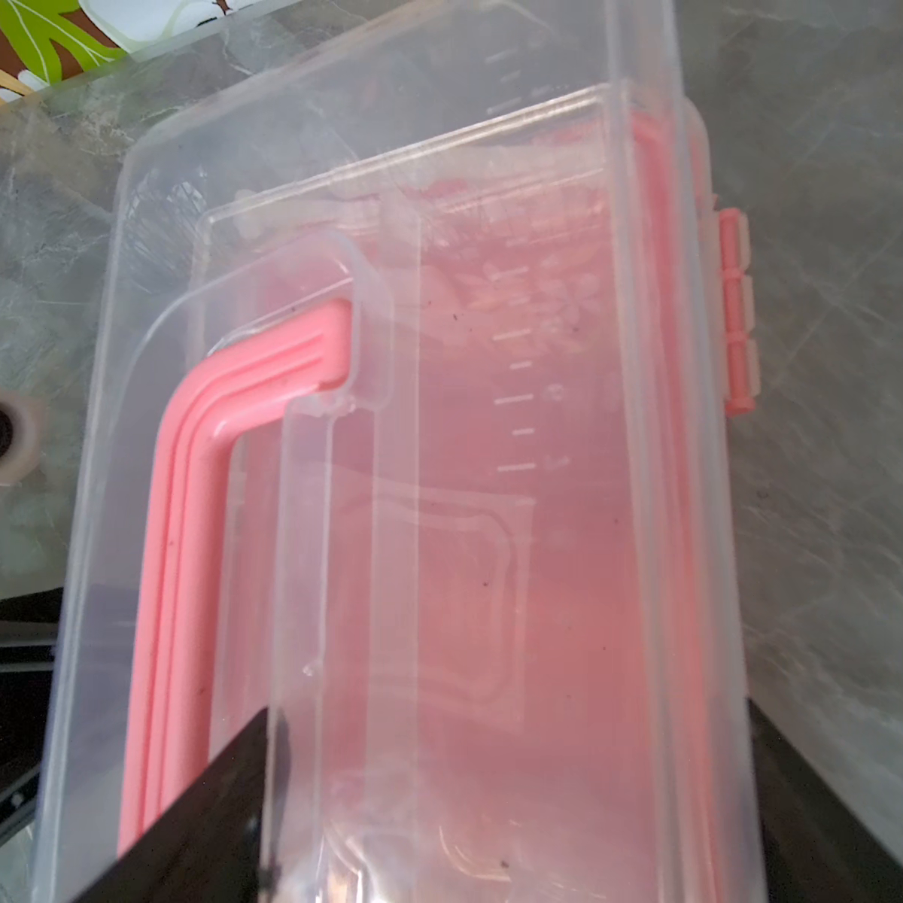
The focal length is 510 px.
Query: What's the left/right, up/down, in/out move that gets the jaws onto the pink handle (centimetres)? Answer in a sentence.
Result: The three-part move needed to put the fingertips on the pink handle is 4.3 centimetres to the left, 5.6 centimetres up and 2.4 centimetres forward.
